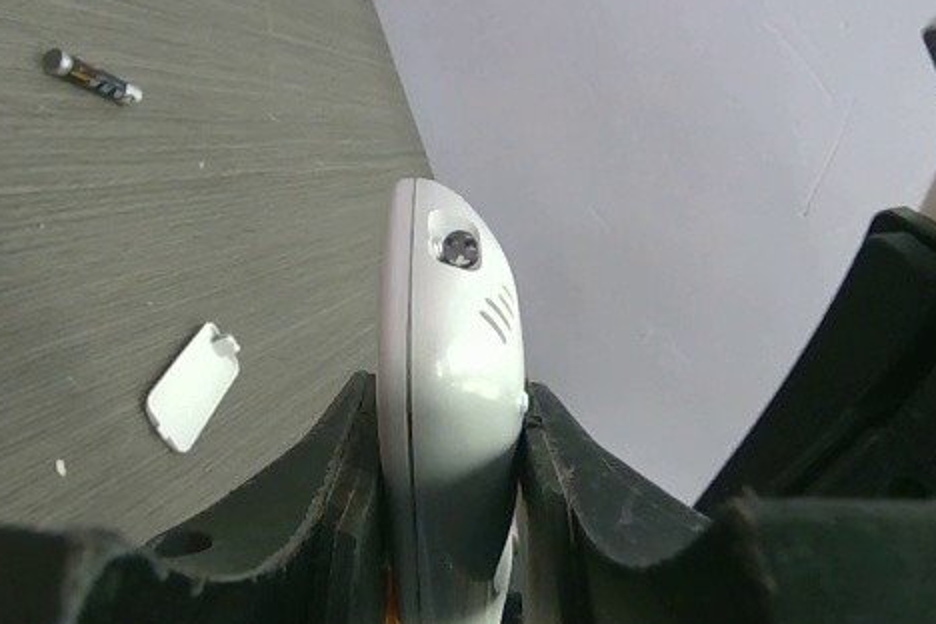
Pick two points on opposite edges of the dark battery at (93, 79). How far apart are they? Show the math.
Actual size ≈ 4.0 cm
Endpoints: (44, 56), (138, 101)
Size in pixels = √((138 - 44)² + (101 - 56)²) = 104 px
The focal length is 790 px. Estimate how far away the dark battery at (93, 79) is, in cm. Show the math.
Distance = focal length · actual size / size in pixels = 790 · 4.0 / 104 = 30.4 cm
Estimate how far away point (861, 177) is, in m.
0.679
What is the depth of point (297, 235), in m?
0.442
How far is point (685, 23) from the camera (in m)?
0.690
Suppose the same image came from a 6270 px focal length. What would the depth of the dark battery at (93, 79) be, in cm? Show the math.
Distance = focal length · actual size / size in pixels = 6270 · 4.0 / 104 = 241.2 cm
